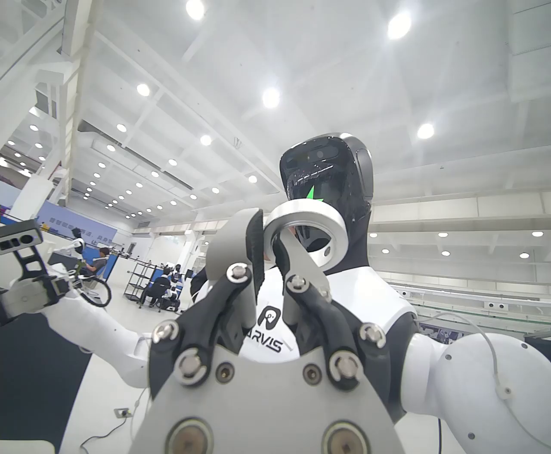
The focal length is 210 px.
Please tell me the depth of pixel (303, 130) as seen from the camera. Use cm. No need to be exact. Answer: approx. 459cm
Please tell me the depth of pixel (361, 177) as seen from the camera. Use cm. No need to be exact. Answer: approx. 34cm
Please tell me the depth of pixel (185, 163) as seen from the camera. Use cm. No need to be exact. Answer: approx. 617cm
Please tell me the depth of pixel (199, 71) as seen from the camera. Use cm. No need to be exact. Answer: approx. 398cm
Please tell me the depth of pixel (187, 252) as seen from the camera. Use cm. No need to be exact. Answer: approx. 723cm
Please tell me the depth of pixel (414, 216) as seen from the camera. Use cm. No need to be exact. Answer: approx. 516cm
